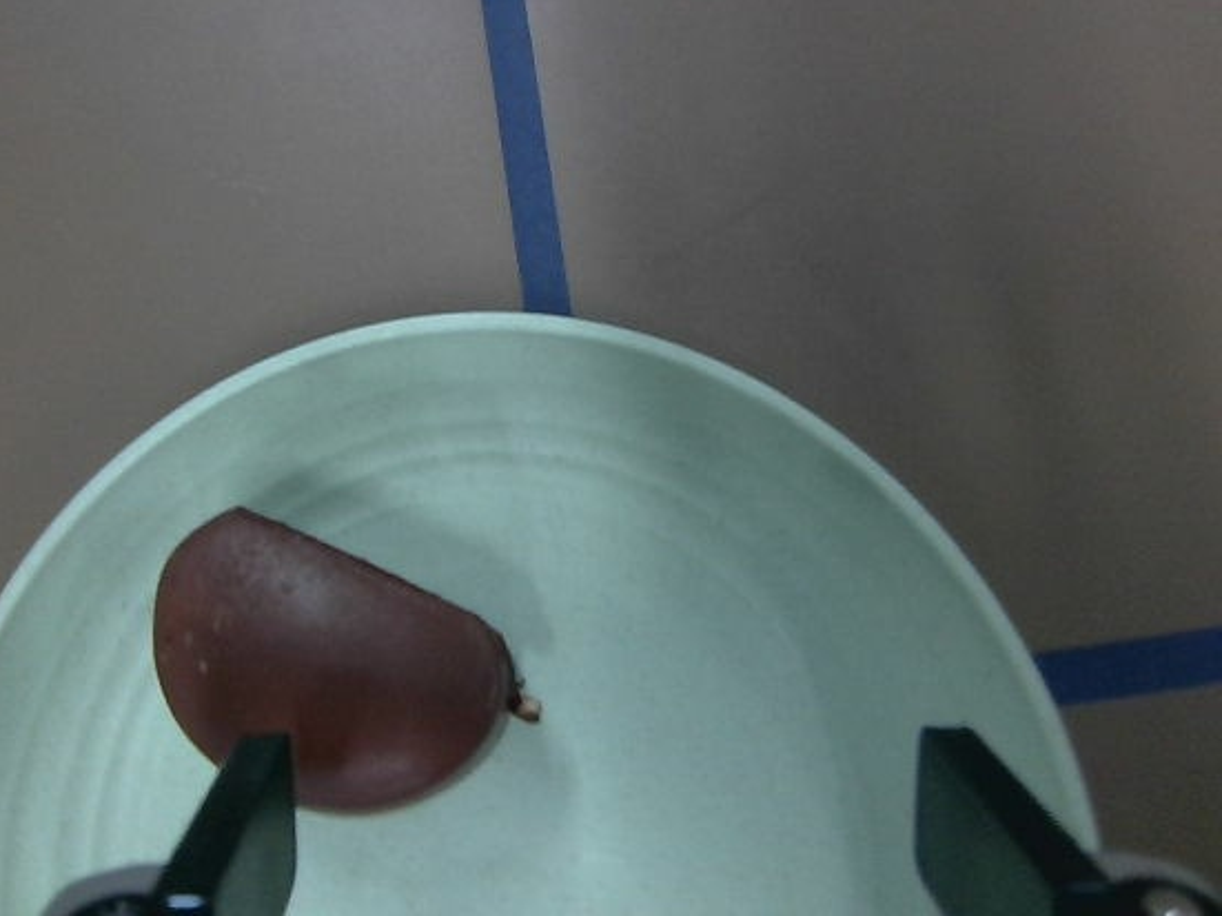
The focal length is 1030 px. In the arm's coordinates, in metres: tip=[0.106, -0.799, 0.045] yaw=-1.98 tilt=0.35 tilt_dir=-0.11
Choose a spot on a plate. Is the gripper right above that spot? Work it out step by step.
Plate: pixel (737, 617)
Where the gripper would land: (603, 732)
Offset right in the image: about 0.026 m
Offset up in the image: about 0.021 m
Image right, in the arm's axes = (cos(yaw), sin(yaw)) = (cos(-1.98), sin(-1.98)) = (-0.398, -0.917)
Image up, in the arm's axes = (-sin(yaw), cos(yaw)) = (0.917, -0.398)
Move = offset right * image right + offset up * image up = 0.026 * (-0.398, -0.917) + 0.021 * (0.917, -0.398) = (0.009, -0.032) m
Goal = tip + move = (0.106, -0.799) + (0.009, -0.032) = (0.115, -0.831) m
Length of the move = sqrt(0.009^2 + (-0.032)^2) = 0.033 m
Lined up (within 0.02 m)? 0.033 >= 0.02, so no
